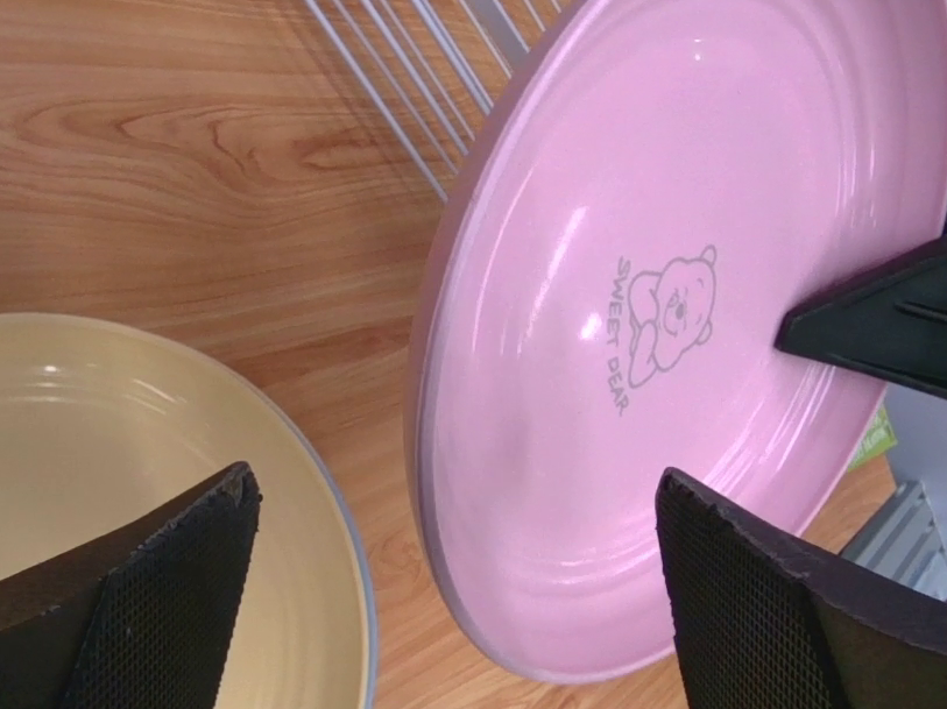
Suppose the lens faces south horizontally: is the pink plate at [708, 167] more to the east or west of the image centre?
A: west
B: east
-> A
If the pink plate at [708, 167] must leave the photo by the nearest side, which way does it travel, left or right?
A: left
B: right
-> B
